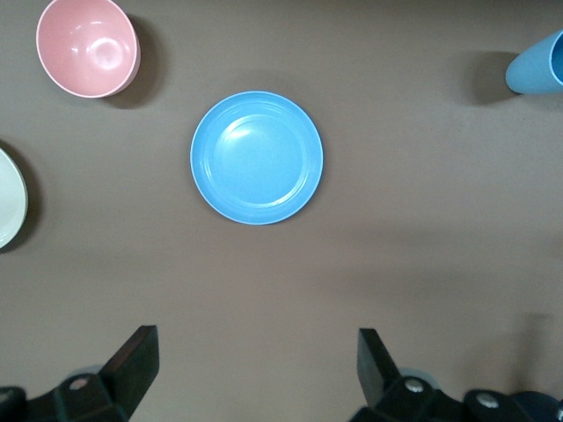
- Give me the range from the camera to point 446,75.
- 51 cm.
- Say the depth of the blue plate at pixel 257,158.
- 53 cm.
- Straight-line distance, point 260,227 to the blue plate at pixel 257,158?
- 11 cm.
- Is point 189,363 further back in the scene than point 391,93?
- Yes.
